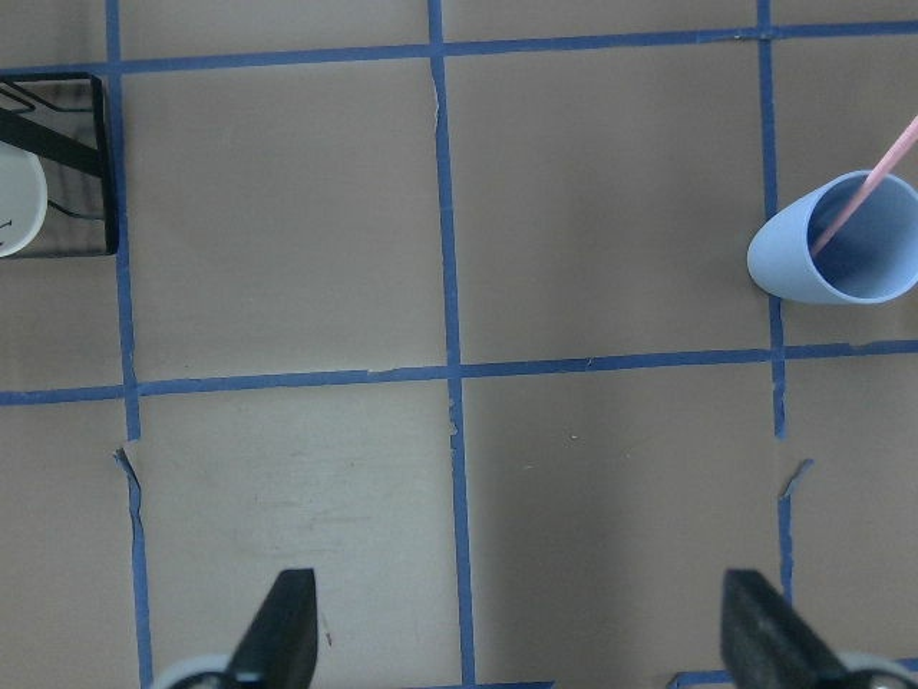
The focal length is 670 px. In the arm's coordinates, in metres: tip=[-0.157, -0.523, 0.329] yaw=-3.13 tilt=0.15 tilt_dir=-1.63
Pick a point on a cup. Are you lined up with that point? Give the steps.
Cup: at (868, 264)
Going straight down, the gripper lands at: (479, 442)
Gap right in the image ≈ 0.257 m
Gap up in the image ≈ 0.117 m
Image right, in the arm's axes = (cos(yaw), sin(yaw)) = (cos(-3.13), sin(-3.13)) = (-1.000, -0.012)
Image up, in the arm's axes = (-sin(yaw), cos(yaw)) = (0.012, -1.000)
Move = gap right * image right + gap up * image up = 0.257 * (-1.000, -0.012) + 0.117 * (0.012, -1.000) = (-0.256, -0.120) m
Goal = tip + move = (-0.157, -0.523) + (-0.256, -0.120) = (-0.413, -0.643) m
Length of the move = sqrt((-0.256)^2 + (-0.120)^2) = 0.283 m
Lined up (within 0.02 m)? 0.283 >= 0.02, so no
